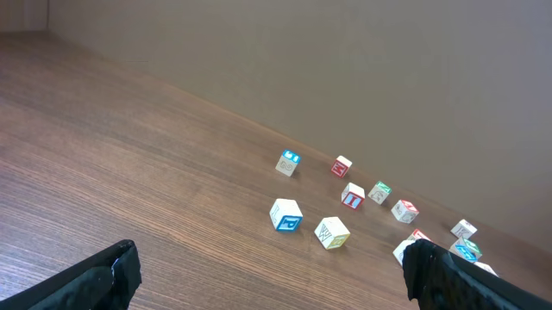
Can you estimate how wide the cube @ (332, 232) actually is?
Approx. 3.9 centimetres
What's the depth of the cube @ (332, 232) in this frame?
Approx. 36.6 centimetres
